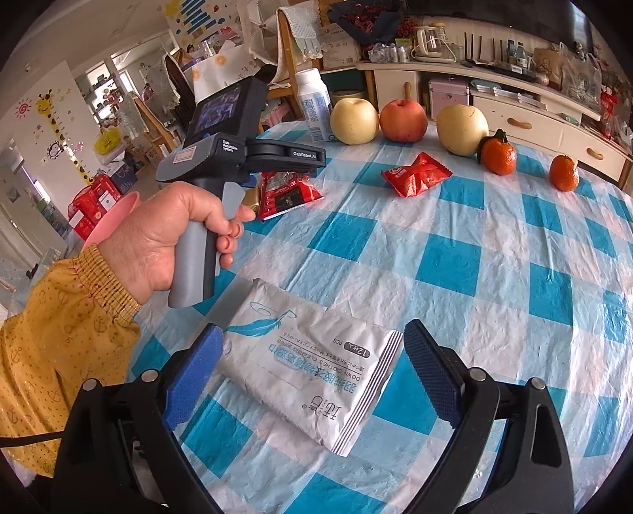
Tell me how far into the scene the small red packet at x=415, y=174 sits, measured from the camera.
The depth is 0.250 m.

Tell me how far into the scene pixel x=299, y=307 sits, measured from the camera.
The depth is 0.190 m.

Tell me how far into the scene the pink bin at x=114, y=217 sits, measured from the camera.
The depth is 0.438 m.

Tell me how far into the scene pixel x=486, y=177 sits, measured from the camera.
The depth is 0.245 m.

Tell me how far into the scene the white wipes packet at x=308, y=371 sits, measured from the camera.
The depth is 0.157 m.

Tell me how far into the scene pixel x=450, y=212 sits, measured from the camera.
The depth is 0.227 m.

